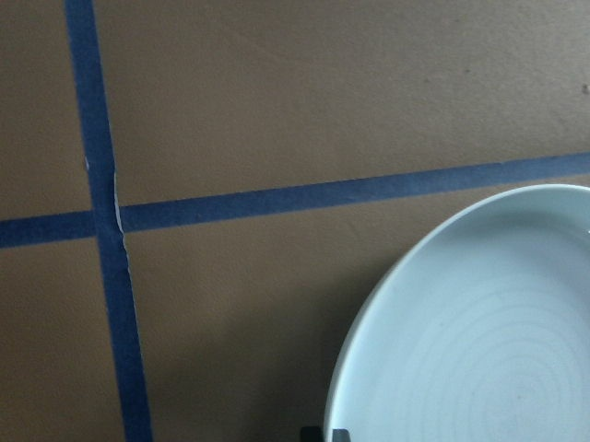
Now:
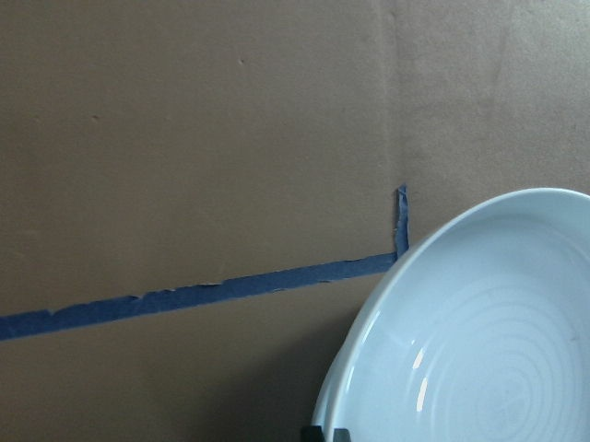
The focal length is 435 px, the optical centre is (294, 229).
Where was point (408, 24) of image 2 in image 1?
out of view
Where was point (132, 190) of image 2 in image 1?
out of view
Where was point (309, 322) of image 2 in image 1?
out of view
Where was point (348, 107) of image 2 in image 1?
out of view
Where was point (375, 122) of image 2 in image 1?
out of view
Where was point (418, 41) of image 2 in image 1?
out of view
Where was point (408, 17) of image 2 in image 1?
out of view
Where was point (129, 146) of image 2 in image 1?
out of view
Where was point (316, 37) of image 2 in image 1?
out of view
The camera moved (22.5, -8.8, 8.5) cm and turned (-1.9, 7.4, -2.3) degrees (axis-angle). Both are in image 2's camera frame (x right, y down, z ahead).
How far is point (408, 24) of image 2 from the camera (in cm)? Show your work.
In image 1: out of view, so can't triangulate
Depth ≈ 21.9 cm
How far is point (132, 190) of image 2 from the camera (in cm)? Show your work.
In image 1: out of view, so can't triangulate
Depth ≈ 17.8 cm
